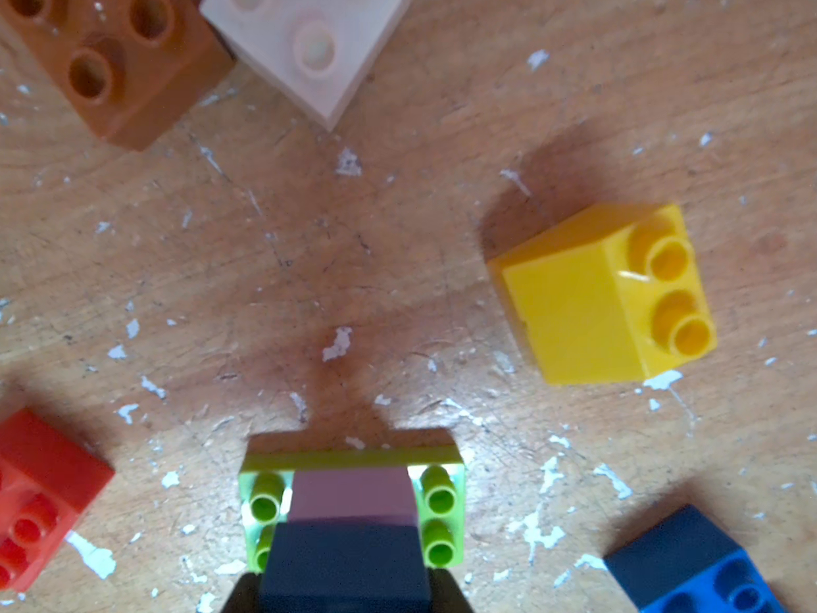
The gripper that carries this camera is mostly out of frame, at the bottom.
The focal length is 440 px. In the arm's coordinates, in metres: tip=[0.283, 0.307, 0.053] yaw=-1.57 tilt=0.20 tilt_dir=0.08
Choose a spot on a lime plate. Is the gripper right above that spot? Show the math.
Lime plate: at (442, 505)
Going straight down, the gripper lands at: (348, 594)
Error right in the image ≈ 0.025 m
Error up in the image ≈ 0.002 m
Image right, in the arm's axes = (cos(yaw), sin(yaw)) = (cos(-1.57), sin(-1.57)) = (0.001, -1.000)
Image up, in the arm's axes = (-sin(yaw), cos(yaw)) = (1.000, 0.001)
Move = error right × image right + error up × image up = 0.025 × (0.001, -1.000) + 0.002 × (1.000, 0.001) = (0.002, -0.025) m
Target = tip + move = (0.283, 0.307) + (0.002, -0.025) = (0.285, 0.282) m
Distance to move = √(0.002² + (-0.025)²) = 0.025 m
Lined up (within 0.02 m)? 0.025 ≥ 0.02, so no
